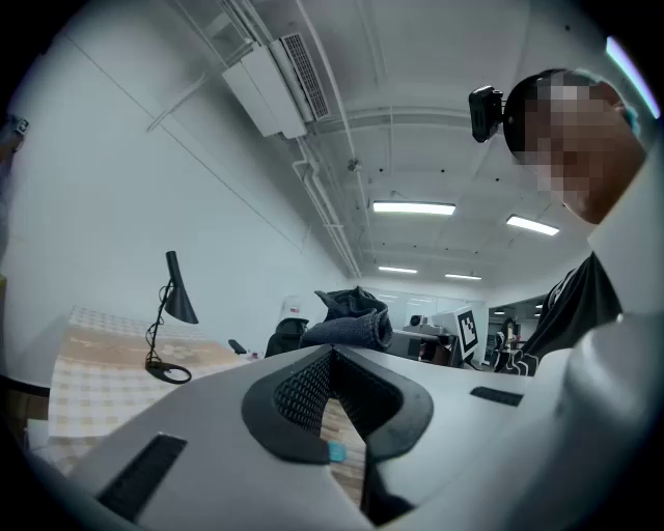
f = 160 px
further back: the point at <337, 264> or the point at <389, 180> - the point at <337, 264>
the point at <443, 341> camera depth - 0.17 m
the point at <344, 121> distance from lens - 1.30 m
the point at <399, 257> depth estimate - 5.55 m
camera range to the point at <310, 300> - 3.40 m
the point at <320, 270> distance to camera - 3.75 m
